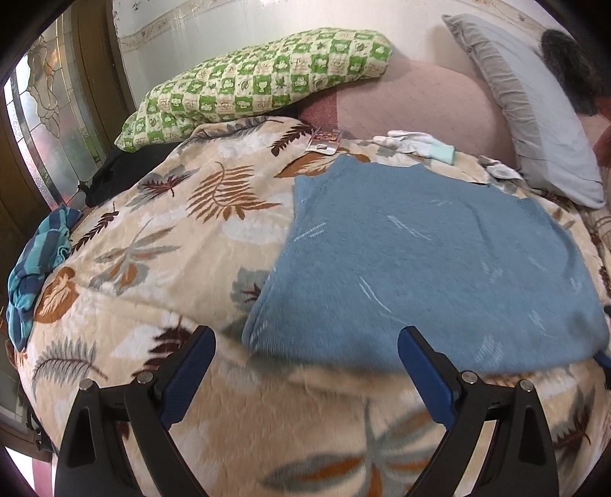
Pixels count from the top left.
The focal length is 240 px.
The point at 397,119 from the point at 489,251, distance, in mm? approx 344 mm
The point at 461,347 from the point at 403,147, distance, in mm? approx 392 mm
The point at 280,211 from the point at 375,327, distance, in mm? approx 190 mm
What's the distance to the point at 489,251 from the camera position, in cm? I'd estimate 20.4 cm.
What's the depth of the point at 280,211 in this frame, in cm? Close to 29.1 cm.
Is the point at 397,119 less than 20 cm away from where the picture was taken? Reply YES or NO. NO
